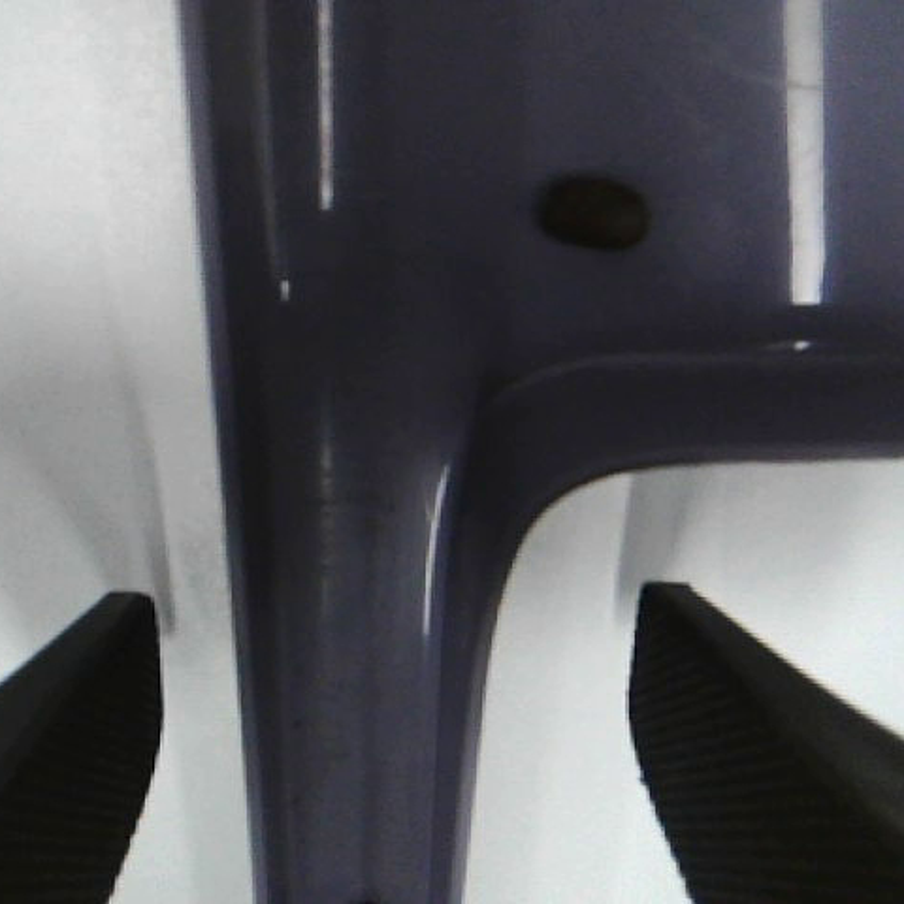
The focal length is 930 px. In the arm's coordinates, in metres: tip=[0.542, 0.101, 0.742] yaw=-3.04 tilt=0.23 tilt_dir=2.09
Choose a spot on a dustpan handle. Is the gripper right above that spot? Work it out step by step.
Dustpan handle: at (360, 622)
Spot straight below the gripper: (382, 585)
Offset right in the picture ≈ -0.003 m
Offset up in the picture ≈ -0.007 m
Picture right, in the arm's axes = (cos(yaw), sin(yaw)) = (cos(-3.04), sin(-3.04)) = (-0.995, -0.101)
Picture up, in the arm's axes = (-sin(yaw), cos(yaw)) = (0.101, -0.995)
Move = offset right * picture right + offset up * picture up = -0.003 * (-0.995, -0.101) + (-0.007) * (0.101, -0.995) = (0.002, 0.007) m
Goal = tip + move = (0.542, 0.101) + (0.002, 0.007) = (0.544, 0.108) m
Distance to move = sqrt(0.002^2 + 0.007^2) = 0.007 m
Lined up (within 0.02 m)? 0.007 < 0.02, so yes
